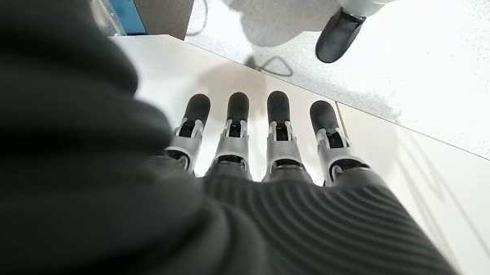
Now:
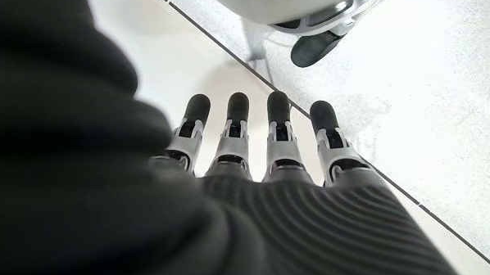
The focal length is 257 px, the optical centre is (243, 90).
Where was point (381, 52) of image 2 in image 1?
[410, 23]
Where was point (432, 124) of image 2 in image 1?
[488, 79]
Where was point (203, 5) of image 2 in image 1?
[218, 34]
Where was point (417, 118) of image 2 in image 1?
[470, 77]
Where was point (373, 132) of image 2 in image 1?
[428, 105]
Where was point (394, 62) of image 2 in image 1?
[427, 29]
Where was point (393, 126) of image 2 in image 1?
[448, 92]
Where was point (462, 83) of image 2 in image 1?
out of view
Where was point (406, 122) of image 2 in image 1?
[459, 84]
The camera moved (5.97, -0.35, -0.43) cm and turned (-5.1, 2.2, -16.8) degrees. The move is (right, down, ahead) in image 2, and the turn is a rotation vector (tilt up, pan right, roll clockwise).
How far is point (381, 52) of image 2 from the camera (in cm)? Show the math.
In image 1: (410, 23)
Lens distortion: too large to triangulate
Depth ≈ 51.5 cm
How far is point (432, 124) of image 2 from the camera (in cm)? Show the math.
In image 1: (488, 79)
Lens distortion: too large to triangulate
Depth ≈ 52.5 cm
